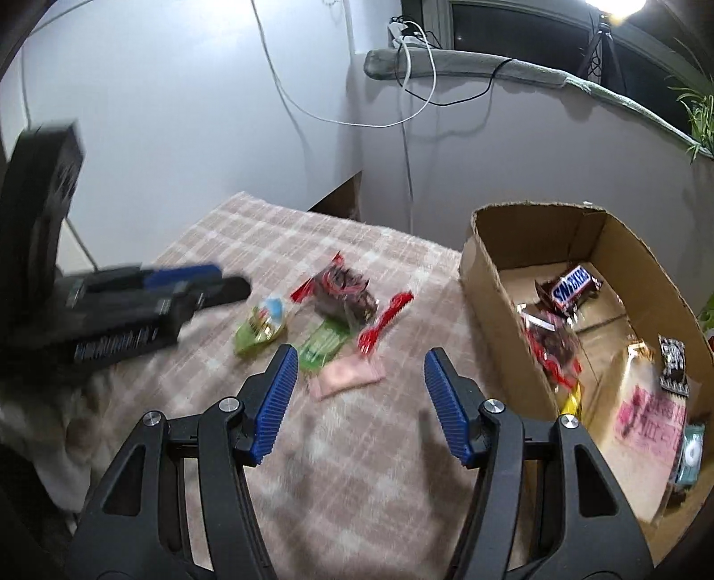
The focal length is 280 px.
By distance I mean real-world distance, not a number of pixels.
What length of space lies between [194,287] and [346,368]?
4.02 inches

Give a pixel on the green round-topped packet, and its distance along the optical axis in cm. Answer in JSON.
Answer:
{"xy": [260, 330], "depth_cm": 17.9}

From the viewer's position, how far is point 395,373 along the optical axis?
6.58 inches

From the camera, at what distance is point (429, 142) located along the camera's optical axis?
55.0 cm

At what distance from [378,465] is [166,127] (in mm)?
413

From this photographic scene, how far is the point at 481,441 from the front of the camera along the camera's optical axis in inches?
2.56

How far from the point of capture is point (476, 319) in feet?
0.617

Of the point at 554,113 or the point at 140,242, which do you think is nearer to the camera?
the point at 140,242

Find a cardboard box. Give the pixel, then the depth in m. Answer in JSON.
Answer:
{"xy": [496, 285], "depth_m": 0.129}

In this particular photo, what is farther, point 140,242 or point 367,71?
point 367,71

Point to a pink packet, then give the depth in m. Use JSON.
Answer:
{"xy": [350, 376], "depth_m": 0.163}

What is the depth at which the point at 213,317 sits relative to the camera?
0.694 ft

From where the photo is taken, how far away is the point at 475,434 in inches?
2.67

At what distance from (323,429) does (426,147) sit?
1.963 ft

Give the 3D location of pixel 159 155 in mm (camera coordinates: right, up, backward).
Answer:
(-256, 162, -258)

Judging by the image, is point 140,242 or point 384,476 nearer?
point 384,476

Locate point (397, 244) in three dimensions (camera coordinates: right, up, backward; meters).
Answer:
(0.036, 0.035, -0.254)

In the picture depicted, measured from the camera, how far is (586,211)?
0.178 metres

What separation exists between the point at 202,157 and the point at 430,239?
1.911 ft

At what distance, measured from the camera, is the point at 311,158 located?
20.48 inches
